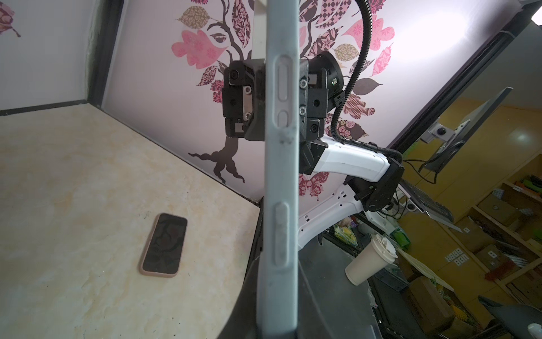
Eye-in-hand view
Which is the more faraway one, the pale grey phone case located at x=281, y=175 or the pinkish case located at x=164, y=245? pinkish case
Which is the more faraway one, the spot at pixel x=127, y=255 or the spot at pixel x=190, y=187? spot at pixel x=190, y=187
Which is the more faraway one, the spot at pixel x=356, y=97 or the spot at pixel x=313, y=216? spot at pixel x=356, y=97
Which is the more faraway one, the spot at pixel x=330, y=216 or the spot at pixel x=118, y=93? spot at pixel x=118, y=93
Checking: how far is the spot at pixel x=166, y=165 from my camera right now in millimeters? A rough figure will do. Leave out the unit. 645
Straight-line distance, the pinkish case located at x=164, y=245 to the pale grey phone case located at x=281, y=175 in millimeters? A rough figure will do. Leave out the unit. 490
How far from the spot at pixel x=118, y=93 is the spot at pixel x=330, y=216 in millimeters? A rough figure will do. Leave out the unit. 847
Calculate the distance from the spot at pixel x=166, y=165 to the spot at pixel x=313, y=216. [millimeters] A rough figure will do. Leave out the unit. 510
